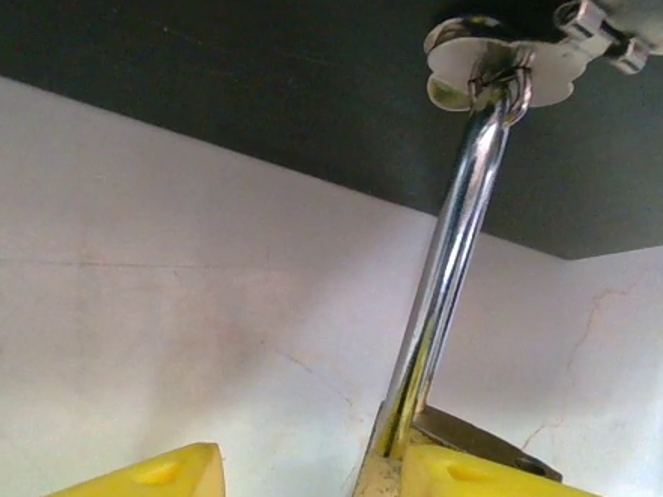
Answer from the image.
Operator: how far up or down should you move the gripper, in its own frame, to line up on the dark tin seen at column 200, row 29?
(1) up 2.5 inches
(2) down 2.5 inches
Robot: (1)
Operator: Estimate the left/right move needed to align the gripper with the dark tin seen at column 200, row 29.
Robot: Left 0.7 inches
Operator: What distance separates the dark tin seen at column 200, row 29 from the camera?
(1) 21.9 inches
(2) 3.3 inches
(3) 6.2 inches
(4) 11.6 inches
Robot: (2)
